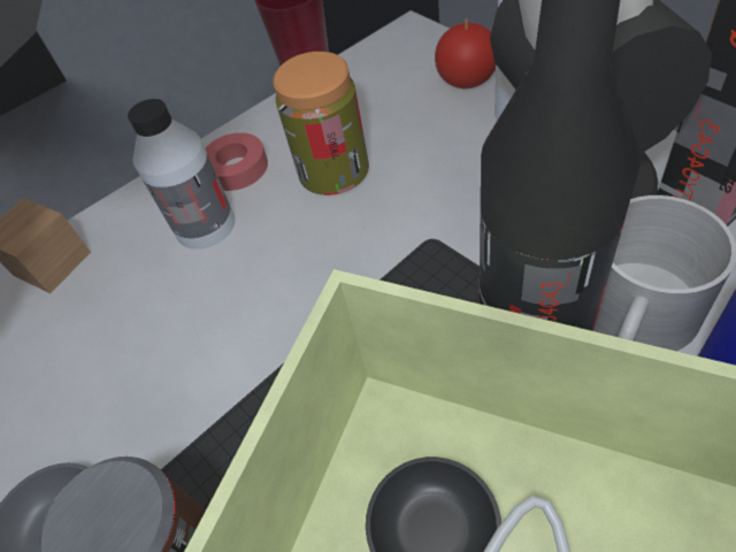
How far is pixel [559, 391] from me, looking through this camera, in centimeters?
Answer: 36.2 cm
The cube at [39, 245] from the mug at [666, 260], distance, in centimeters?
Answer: 51.0 cm
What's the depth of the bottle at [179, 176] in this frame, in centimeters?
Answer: 49.2 cm
